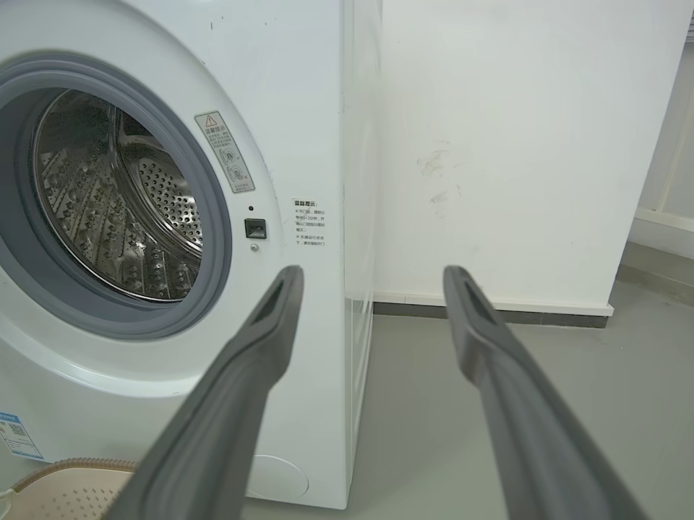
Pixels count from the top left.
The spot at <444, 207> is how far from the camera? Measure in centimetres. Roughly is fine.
Around 97 cm.
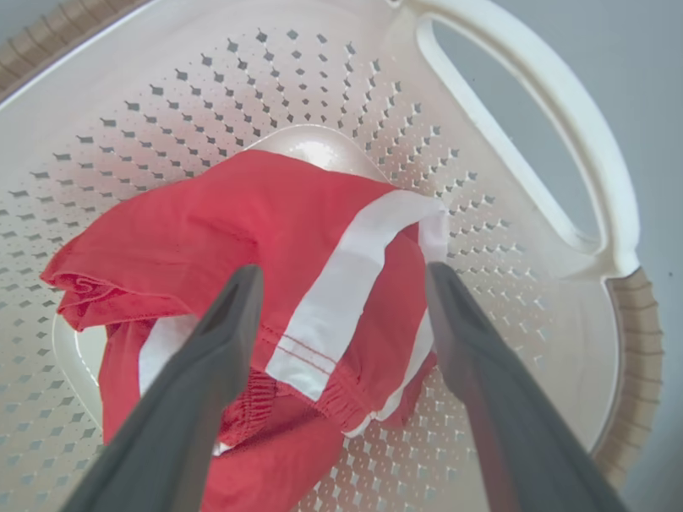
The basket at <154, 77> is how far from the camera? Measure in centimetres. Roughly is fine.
Around 17 cm.
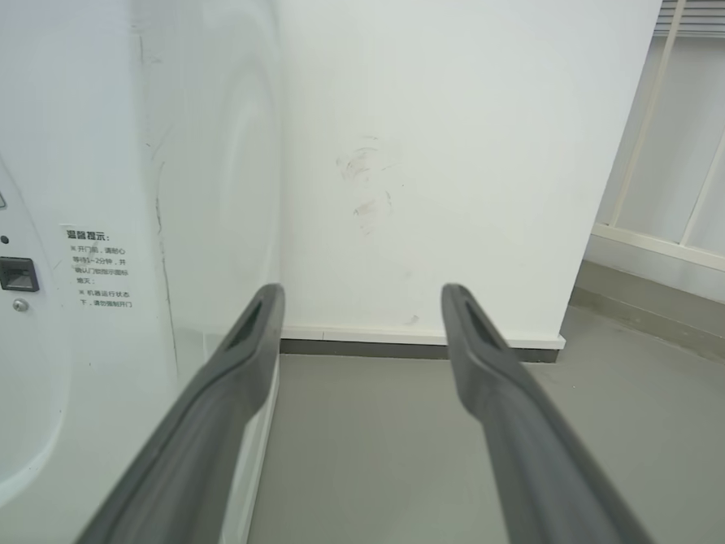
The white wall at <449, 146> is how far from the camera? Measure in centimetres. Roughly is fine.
Around 83 cm.
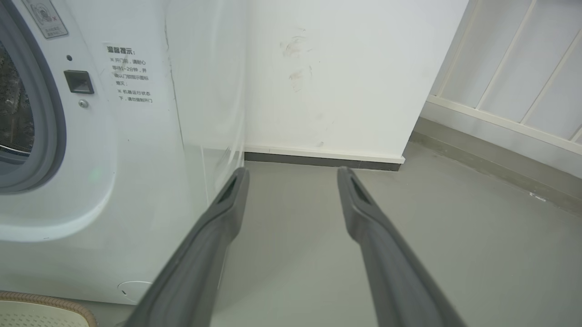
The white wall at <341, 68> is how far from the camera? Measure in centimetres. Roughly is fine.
Around 80 cm.
